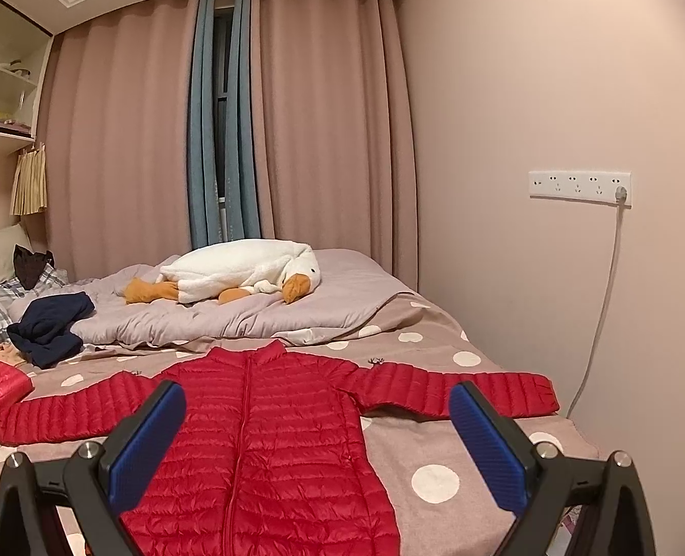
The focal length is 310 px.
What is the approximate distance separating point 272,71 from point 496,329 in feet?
5.520

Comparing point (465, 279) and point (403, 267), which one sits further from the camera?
point (403, 267)

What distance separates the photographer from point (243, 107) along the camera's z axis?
4.634 feet

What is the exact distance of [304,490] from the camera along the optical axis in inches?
12.79

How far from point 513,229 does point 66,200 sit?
2283 millimetres

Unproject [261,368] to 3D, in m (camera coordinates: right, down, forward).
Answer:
(-0.173, 0.196, 0.641)

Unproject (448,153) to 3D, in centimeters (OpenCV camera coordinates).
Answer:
(51.6, -60.1, 136.7)

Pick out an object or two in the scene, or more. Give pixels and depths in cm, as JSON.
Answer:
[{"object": "red jacket", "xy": [264, 450], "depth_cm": 40.0}, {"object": "white-and-orange goose", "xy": [238, 274], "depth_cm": 100.7}]

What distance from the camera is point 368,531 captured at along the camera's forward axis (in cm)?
26.5

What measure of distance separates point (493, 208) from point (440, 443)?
3.199 feet

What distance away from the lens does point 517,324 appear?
102.1cm

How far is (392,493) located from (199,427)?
0.316 metres

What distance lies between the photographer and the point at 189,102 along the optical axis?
1.367m

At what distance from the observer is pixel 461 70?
1.105 metres

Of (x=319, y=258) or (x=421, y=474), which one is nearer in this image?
(x=421, y=474)

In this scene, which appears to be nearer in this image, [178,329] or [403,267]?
[178,329]

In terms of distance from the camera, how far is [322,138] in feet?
5.090

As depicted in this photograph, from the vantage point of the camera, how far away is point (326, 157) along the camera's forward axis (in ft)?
5.169
